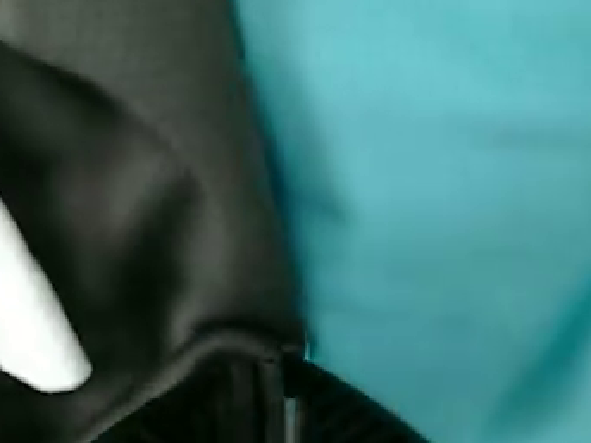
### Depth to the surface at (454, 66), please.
I'd estimate 12.5 centimetres.

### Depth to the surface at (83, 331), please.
I'd estimate 13.3 centimetres.

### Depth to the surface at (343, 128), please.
I'd estimate 12.8 centimetres.

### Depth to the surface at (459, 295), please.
I'd estimate 13.5 centimetres.

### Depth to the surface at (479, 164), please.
I'd estimate 12.9 centimetres.

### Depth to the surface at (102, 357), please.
I'd estimate 13.4 centimetres.

